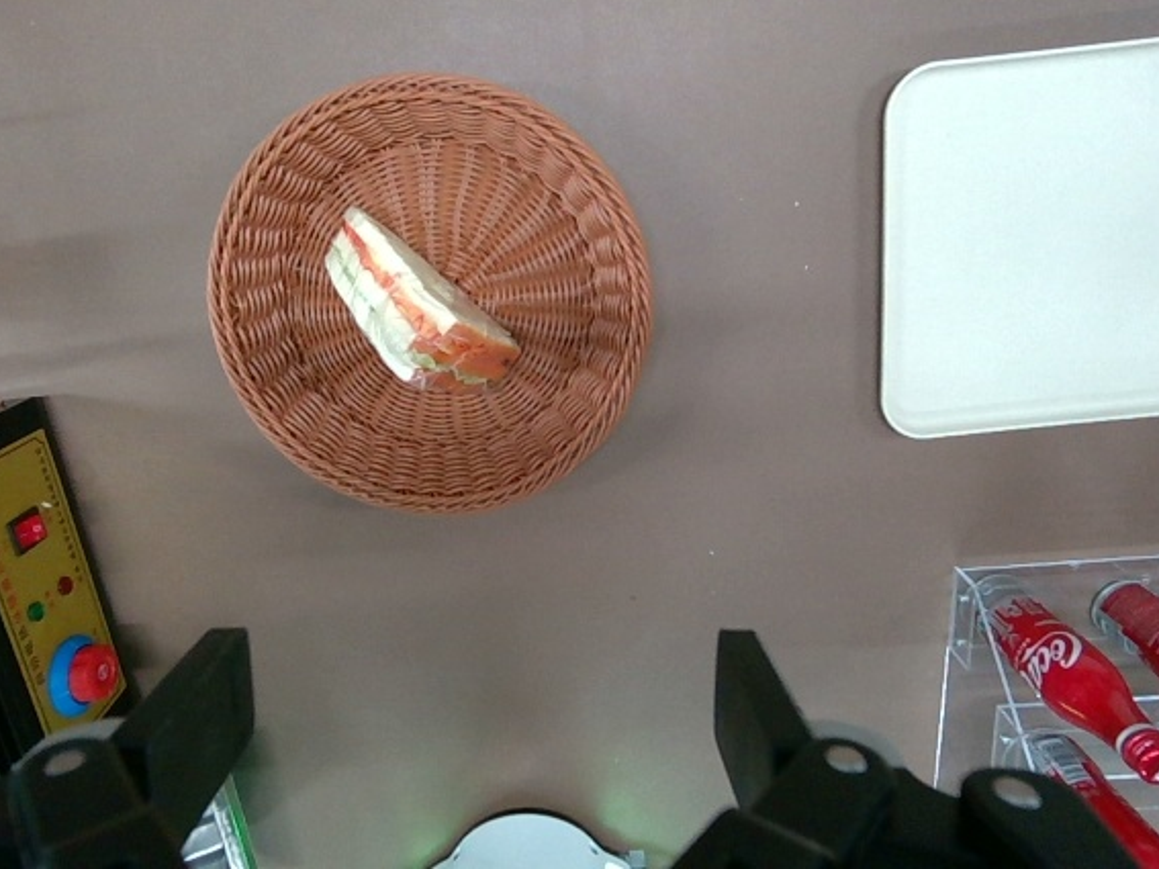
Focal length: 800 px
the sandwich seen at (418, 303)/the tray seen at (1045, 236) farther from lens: tray
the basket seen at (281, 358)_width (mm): 291
